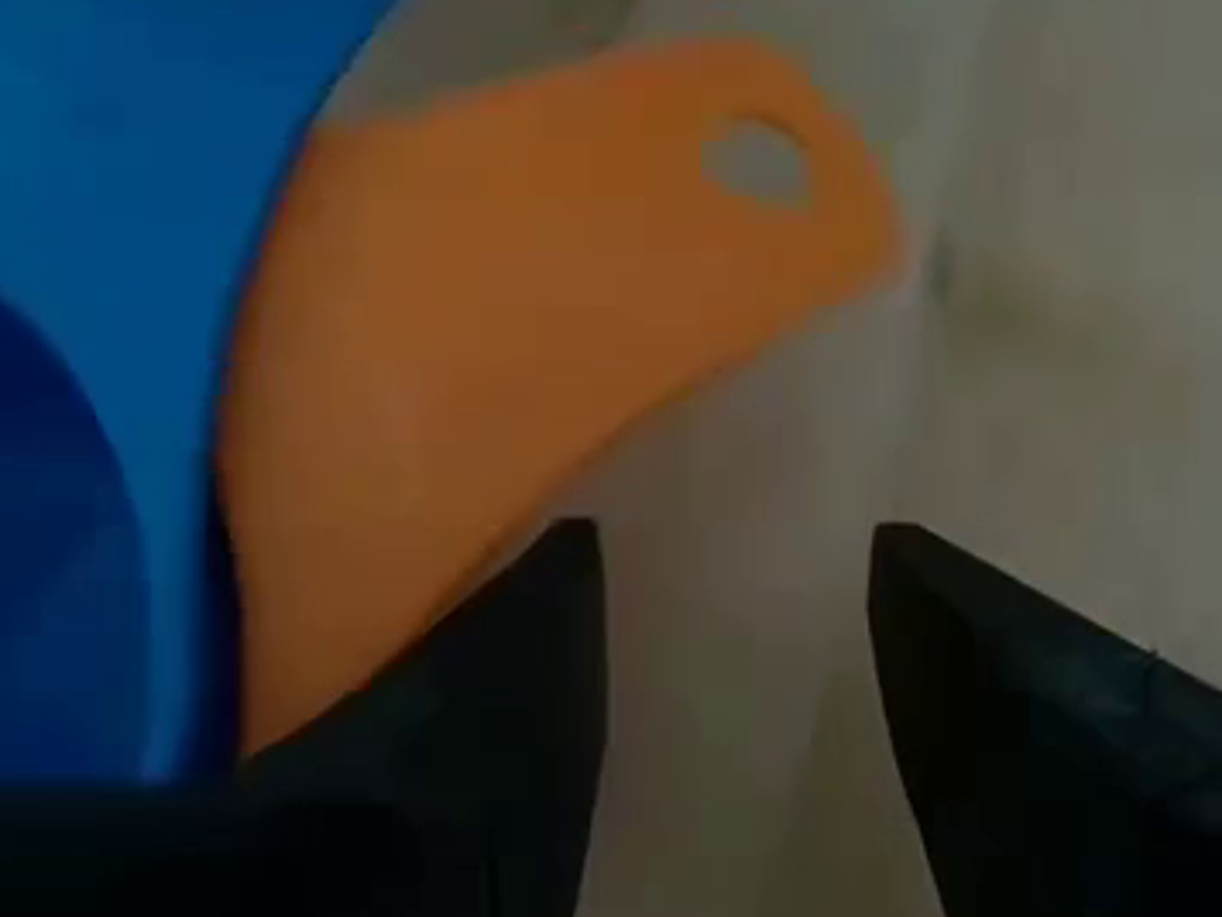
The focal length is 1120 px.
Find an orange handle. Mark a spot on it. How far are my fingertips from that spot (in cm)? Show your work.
Where the fingertips would meet: at (756, 579), depth ≈ 11.0 cm
Orange handle: at (574, 273), depth ≈ 9.7 cm
Forward = object depth - fingertip depth = 9.7 - 11.0 = -1.3 cm
Right of the fingertips ≈ -1.7 cm
Down from the fingertips ≈ -2.9 cm
Distance = √(forward² + right² + down²) = √((-1.3)² + (-1.7)² + (-2.9)²) = 3.6 cm
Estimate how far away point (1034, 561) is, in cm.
12.9
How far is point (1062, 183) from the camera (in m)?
0.141
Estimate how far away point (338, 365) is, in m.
0.090
